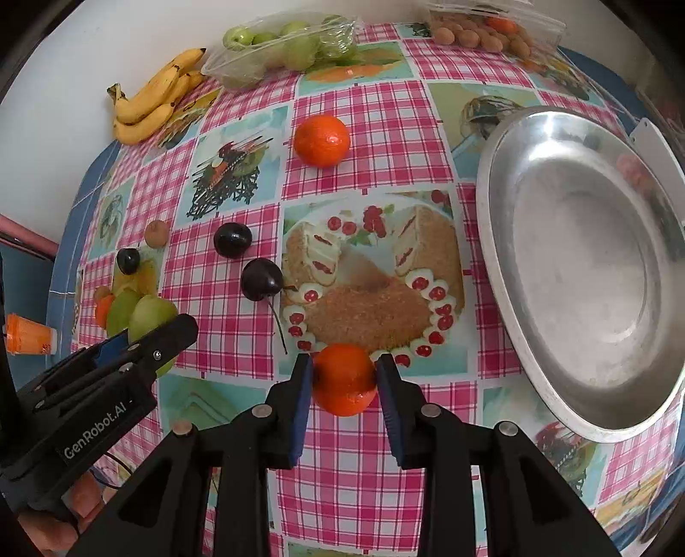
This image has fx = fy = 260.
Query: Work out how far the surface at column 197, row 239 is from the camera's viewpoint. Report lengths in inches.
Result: about 7.7 inches
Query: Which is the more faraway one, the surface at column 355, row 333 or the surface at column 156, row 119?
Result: the surface at column 156, row 119
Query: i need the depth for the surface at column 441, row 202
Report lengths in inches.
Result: about 5.9 inches
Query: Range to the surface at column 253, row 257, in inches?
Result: about 7.0 inches
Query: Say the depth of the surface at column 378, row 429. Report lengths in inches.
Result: about 5.3 inches
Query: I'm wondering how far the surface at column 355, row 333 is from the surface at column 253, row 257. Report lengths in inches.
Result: about 3.5 inches
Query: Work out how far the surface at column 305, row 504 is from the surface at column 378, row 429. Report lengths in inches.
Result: about 3.0 inches
